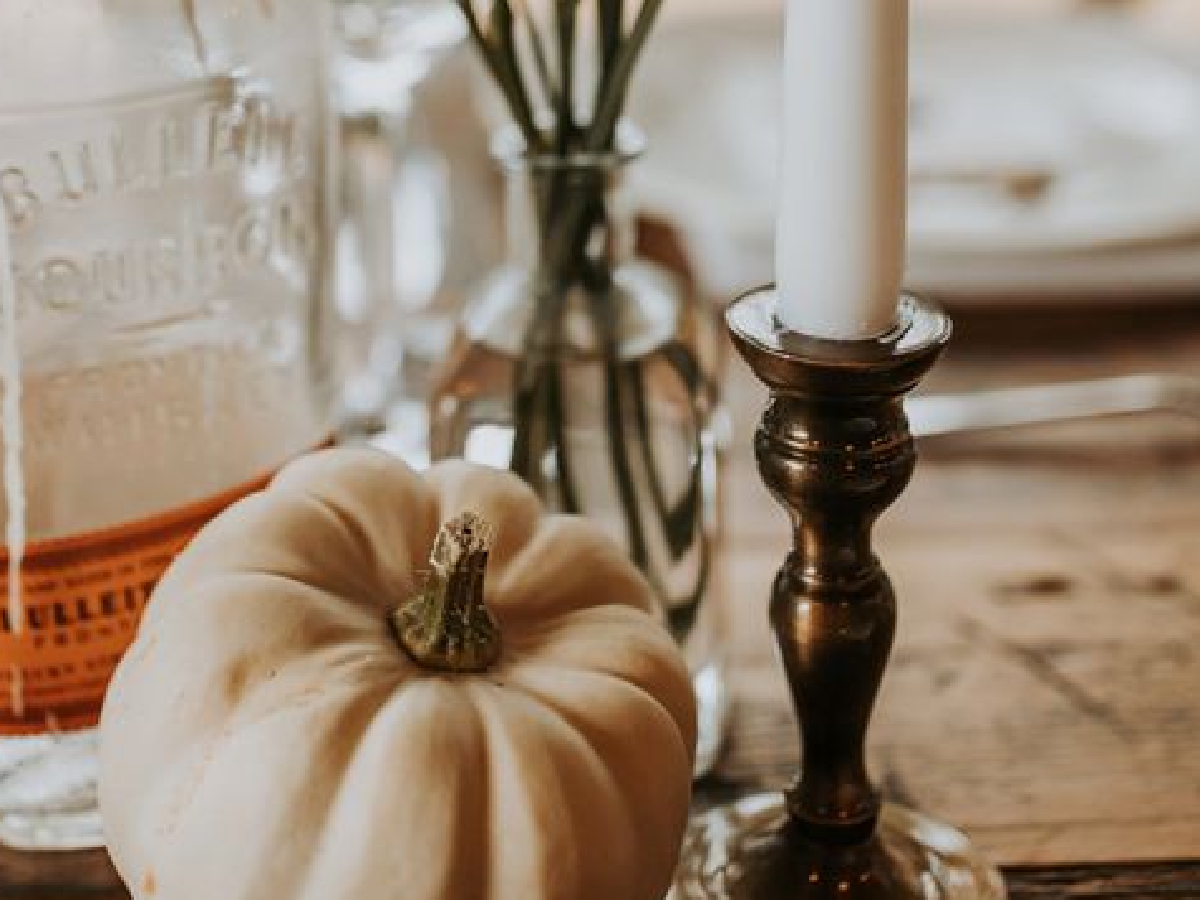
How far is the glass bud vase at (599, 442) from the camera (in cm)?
78.3
